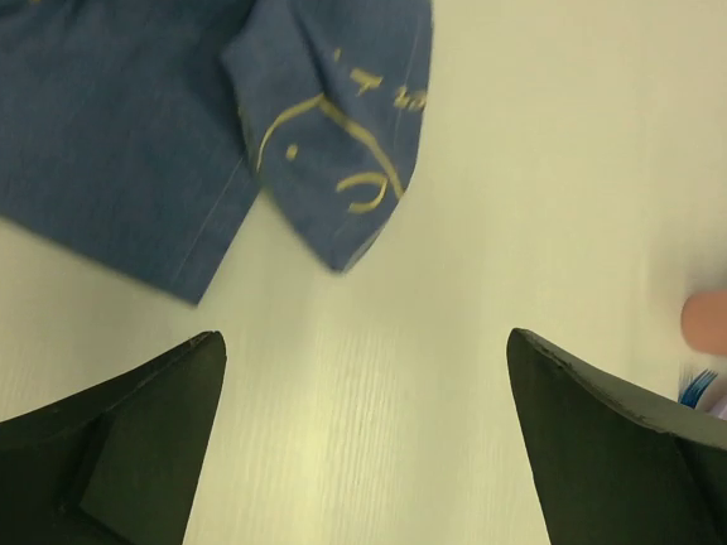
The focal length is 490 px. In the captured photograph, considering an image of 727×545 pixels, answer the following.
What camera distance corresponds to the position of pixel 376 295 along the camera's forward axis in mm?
358

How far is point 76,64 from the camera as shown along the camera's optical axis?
294 millimetres

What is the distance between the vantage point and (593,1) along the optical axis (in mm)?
476

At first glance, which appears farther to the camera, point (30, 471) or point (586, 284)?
point (586, 284)

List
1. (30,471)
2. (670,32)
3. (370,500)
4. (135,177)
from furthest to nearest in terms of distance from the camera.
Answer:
(670,32), (370,500), (135,177), (30,471)

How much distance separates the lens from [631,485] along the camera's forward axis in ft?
0.26

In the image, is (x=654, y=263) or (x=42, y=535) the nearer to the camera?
(x=42, y=535)

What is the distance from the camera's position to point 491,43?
1.381 ft

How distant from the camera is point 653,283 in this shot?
1.552 ft

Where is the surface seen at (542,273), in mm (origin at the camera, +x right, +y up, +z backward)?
(152, -1, -420)

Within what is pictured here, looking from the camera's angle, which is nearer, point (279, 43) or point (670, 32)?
point (279, 43)

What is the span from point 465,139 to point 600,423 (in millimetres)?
338

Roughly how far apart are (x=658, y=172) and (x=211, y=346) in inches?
19.82

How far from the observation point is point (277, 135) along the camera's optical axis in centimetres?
32.4

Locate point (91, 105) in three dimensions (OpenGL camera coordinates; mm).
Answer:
(-164, 101, -294)

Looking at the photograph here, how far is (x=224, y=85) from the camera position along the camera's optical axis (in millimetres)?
324

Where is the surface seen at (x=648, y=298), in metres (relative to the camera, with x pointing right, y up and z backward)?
(0.272, -0.025, -0.469)

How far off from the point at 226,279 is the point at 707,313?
44.4 centimetres

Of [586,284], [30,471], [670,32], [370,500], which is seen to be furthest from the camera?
[670,32]

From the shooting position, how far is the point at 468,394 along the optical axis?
1.253 feet

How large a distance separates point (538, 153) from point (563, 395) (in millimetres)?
364

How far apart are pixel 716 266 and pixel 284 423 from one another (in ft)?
1.56

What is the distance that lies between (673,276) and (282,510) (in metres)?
0.42
